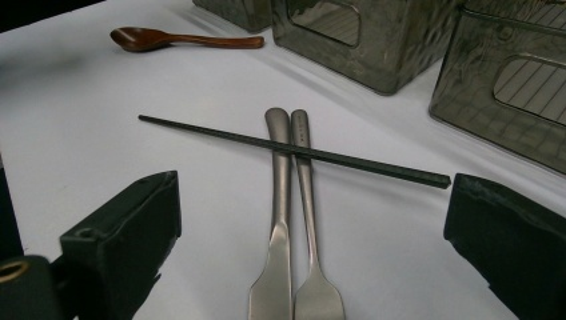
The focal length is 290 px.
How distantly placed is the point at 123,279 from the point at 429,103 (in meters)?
0.227

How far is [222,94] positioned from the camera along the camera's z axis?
261 millimetres

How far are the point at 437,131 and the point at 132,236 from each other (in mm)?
201

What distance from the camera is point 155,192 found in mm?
68

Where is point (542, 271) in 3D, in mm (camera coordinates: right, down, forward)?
(55, 24, 62)

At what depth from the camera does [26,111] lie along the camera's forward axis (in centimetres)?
28.3

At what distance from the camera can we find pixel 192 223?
6.92 inches

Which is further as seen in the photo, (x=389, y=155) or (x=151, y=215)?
(x=389, y=155)

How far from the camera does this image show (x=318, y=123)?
22.1 centimetres

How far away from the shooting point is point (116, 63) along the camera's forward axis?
1.069 ft

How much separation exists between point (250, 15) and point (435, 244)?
11.33 inches

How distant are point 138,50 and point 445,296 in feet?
1.193

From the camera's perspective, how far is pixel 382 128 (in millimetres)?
209

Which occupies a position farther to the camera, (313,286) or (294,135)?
(294,135)

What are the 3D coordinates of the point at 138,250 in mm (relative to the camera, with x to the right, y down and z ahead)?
(-32, 20, 64)

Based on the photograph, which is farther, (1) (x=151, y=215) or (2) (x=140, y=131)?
(2) (x=140, y=131)

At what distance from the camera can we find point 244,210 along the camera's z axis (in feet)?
0.583
